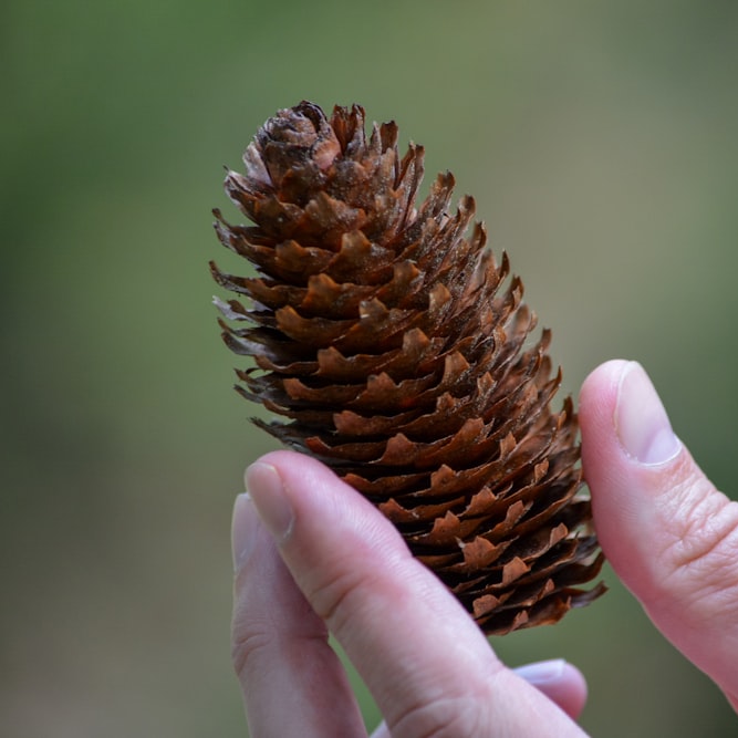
1. How wide should I open the fingers to get around the pine cone at (405,363)? Tell me briefly.
About 40 millimetres.
2. How long do you think the pine cone at (405,363) is? Tell me briefly.
Looks like 82 millimetres.
